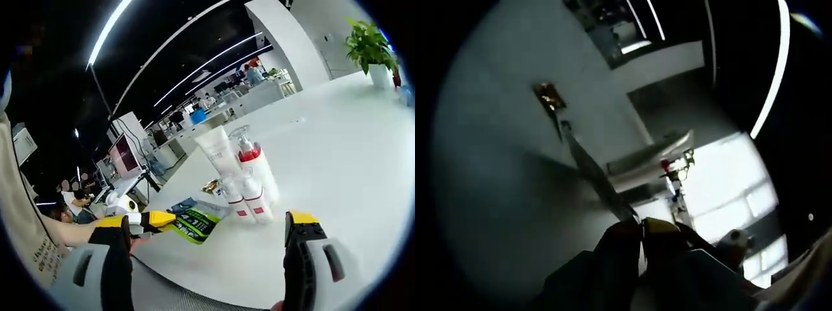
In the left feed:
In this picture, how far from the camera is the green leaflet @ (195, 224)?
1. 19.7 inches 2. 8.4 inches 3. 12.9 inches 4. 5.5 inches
2
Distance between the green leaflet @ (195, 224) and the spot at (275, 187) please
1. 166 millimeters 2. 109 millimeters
1
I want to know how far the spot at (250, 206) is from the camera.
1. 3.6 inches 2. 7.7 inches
2
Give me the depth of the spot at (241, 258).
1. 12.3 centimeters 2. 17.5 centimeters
2
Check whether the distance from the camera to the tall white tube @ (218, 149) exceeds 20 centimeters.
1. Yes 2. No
1
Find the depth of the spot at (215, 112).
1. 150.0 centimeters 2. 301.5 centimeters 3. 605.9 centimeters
2
